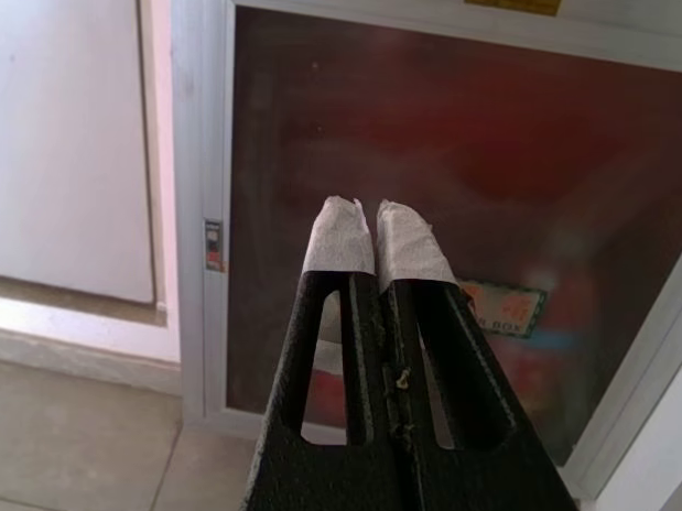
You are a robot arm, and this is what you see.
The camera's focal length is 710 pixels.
- the spot at pixel column 219, row 250/the spot at pixel column 162, row 398 farther from lens: the spot at pixel column 162, row 398
- line length the spot at pixel column 637, row 214 to the spot at pixel column 45, row 487: 107.8 centimetres
- the spot at pixel column 515, row 105 depth estimate: 78.1 centimetres
- the spot at pixel column 637, row 214 range from camera: 84.5 centimetres
- depth order the spot at pixel column 520, row 336 vs the spot at pixel column 45, row 487 - farther: the spot at pixel column 45, row 487
